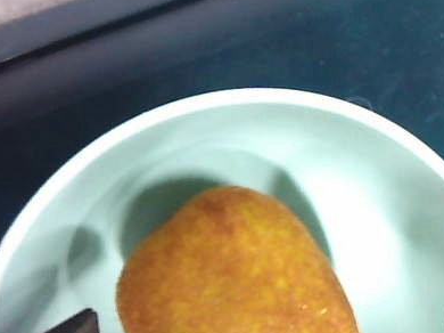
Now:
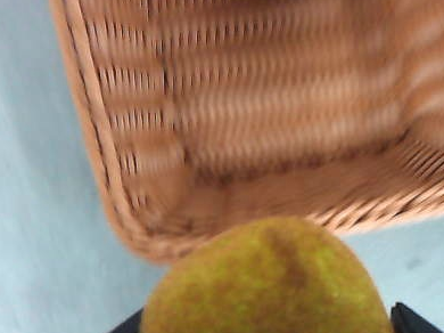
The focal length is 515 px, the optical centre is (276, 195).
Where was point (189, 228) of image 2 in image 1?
out of view
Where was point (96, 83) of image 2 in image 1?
out of view
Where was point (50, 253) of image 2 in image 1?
out of view
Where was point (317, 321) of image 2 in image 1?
moved
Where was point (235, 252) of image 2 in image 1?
moved
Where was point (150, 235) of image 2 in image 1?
out of view
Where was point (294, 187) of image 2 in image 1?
out of view
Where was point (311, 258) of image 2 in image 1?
moved
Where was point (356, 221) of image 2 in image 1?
out of view
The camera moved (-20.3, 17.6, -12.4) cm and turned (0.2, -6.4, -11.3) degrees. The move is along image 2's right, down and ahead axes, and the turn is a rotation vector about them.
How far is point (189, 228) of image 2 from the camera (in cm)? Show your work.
Match in image 1: out of view, so can't triangulate
Estimated depth ≈ 25.0 cm
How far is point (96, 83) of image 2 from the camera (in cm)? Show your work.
Match in image 1: out of view, so can't triangulate
Estimated depth ≈ 23.8 cm
